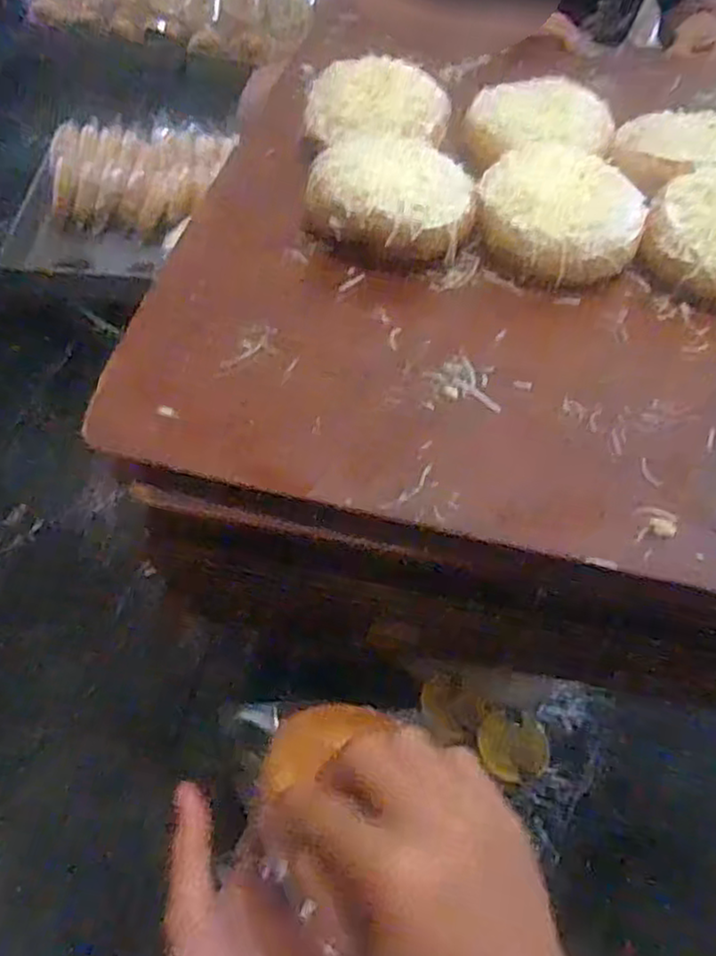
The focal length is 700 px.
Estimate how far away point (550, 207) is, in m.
0.400
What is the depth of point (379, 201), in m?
0.394
